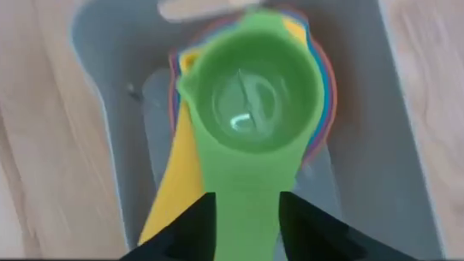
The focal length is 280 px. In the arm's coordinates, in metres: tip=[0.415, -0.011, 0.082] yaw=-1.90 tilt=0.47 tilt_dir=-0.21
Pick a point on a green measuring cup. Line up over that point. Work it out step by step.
Green measuring cup: at (257, 94)
Going straight down, the gripper lands at: (246, 202)
Error right in the image: about 0.005 m
Error up in the image: about 0.045 m
Image right, in the arm's axes = (cos(yaw), sin(yaw)) = (cos(-1.90), sin(-1.90)) = (-0.323, -0.946)
Image up, in the arm's axes = (-sin(yaw), cos(yaw)) = (0.946, -0.323)
Move = error right * image right + error up * image up = 0.005 * (-0.323, -0.946) + 0.045 * (0.946, -0.323) = (0.041, -0.019) m
Target = tip + move = (0.415, -0.011) + (0.041, -0.019) = (0.456, -0.030) m
Length of the move = sqrt(0.041^2 + (-0.019)^2) = 0.045 m
Lined up to begin with (within 0.02 m)? 0.045 >= 0.02, so no
